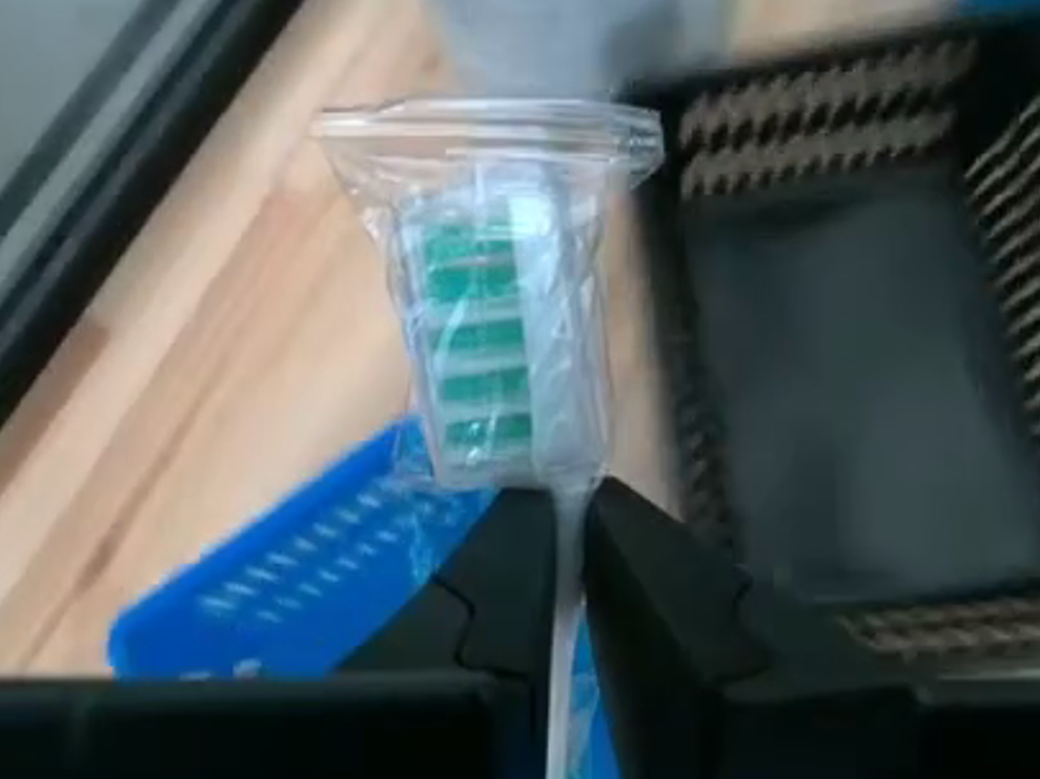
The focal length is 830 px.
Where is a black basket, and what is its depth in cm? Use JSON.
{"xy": [943, 472], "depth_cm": 22.3}
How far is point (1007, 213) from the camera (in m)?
0.23
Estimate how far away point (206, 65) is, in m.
0.30
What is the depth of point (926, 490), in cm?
22.3
